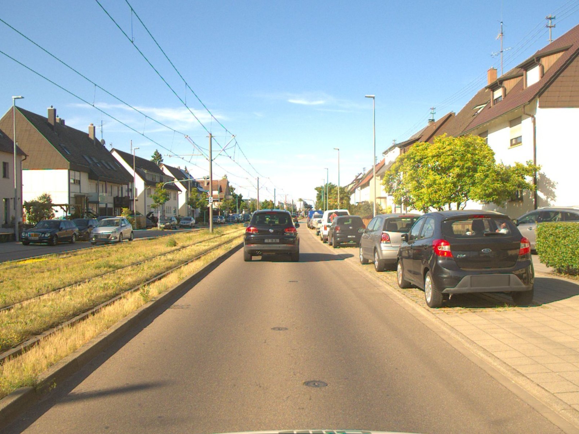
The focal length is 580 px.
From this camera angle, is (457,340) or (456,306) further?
(456,306)

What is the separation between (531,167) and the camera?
26.4 m

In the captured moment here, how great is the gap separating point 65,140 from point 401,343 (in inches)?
2681

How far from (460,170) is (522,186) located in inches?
109

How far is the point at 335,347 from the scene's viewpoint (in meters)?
6.76

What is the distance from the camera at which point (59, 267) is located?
50.6 ft

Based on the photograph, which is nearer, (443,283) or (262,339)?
(262,339)

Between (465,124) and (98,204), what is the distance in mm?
47044

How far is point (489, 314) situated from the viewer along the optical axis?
8.52 meters

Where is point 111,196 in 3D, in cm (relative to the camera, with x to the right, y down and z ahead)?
(-2297, -249, 7544)

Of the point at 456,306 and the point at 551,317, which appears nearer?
the point at 551,317

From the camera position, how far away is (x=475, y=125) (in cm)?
3487

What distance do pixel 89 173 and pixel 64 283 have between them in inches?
2298

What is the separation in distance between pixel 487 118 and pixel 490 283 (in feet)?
85.8

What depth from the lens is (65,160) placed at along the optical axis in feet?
202

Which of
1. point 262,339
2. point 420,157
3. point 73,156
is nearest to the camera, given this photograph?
point 262,339

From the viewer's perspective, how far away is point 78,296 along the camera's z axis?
1034cm

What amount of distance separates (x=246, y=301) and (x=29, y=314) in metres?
3.45

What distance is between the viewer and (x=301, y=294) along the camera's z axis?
1114cm

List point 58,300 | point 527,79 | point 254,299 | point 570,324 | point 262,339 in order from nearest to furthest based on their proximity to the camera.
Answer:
point 262,339 → point 570,324 → point 58,300 → point 254,299 → point 527,79

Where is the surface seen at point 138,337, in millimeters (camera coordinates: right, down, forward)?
(-1875, 1419, 7260)

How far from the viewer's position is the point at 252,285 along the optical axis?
41.3 feet

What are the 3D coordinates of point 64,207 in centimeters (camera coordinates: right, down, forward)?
(-2359, -97, 6140)
